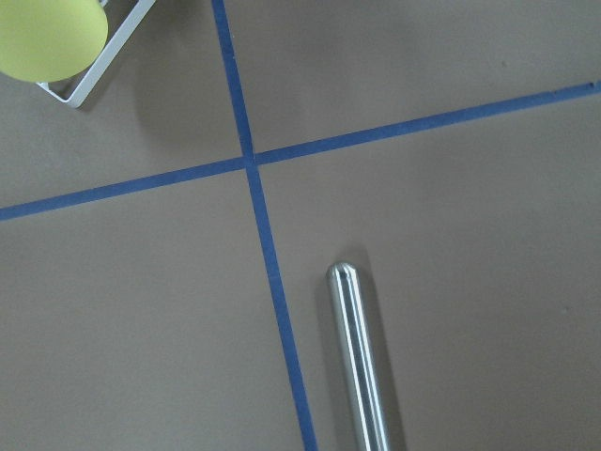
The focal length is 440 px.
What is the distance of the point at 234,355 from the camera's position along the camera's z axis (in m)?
0.33

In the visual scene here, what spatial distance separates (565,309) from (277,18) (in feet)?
1.02

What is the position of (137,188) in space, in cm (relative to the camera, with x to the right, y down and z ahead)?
(-12.9, -3.1, 34.4)

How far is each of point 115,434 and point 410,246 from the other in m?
0.27

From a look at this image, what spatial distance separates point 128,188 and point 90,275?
7.5cm

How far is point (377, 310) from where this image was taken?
328mm

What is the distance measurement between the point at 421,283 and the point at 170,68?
25.8 cm

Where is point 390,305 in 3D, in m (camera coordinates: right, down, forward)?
(0.067, 0.058, 0.328)

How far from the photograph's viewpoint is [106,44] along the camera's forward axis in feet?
1.14

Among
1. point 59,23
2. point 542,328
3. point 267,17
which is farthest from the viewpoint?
point 267,17

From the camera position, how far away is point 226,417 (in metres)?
0.33

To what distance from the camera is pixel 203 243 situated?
339 mm

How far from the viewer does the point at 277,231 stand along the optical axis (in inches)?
13.23

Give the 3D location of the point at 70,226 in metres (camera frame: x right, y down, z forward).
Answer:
(-0.182, -0.001, 0.346)

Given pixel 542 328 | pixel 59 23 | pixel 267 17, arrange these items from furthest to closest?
pixel 267 17 > pixel 542 328 > pixel 59 23

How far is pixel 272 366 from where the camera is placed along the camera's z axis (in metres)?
0.33

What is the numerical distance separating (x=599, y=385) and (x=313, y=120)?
288 mm

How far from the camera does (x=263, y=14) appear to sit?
34.5 cm

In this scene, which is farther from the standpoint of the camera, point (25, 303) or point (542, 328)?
point (25, 303)

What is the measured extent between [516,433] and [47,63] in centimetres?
40.1

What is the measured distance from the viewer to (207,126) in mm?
343

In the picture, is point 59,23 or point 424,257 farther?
point 424,257
